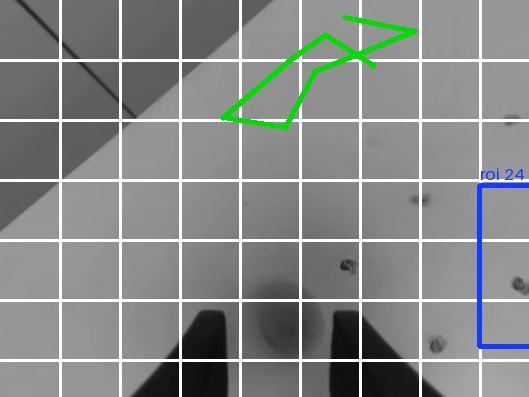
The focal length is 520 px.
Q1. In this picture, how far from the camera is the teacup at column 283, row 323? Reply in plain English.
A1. The z-distance from the camera to the teacup at column 283, row 323 is 36.1 centimetres.

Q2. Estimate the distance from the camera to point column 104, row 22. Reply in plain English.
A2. The distance between the camera and point column 104, row 22 comes out to 43.7 centimetres.

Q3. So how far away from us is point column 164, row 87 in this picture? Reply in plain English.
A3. Point column 164, row 87 appears at a camera distance of 53.4 centimetres.

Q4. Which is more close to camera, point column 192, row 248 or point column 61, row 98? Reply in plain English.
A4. Comparing point column 192, row 248 and point column 61, row 98, the smaller distance from the camera belongs to point column 192, row 248.

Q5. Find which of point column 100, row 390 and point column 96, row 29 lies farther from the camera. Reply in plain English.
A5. Comparing point column 96, row 29 and point column 100, row 390, the more distant object is point column 96, row 29.

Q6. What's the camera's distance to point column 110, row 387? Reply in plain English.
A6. The estimated depth of point column 110, row 387 from the camera is 37.0 centimetres.

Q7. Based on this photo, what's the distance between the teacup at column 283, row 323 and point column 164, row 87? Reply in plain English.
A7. Point column 164, row 87 lies at a distance from the teacup at column 283, row 323 of about 28.9 centimetres.

